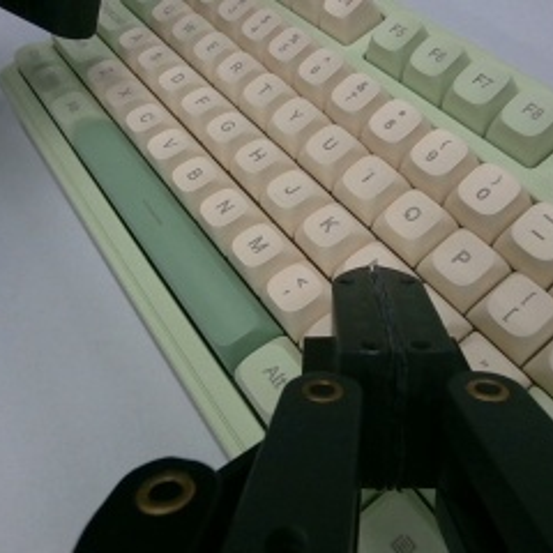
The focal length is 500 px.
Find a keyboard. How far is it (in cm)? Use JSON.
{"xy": [291, 141], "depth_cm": 16.4}
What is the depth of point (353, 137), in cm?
16.2
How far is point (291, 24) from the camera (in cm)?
19.6
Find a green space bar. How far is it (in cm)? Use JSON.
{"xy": [236, 326], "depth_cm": 13.4}
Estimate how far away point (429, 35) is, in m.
0.17
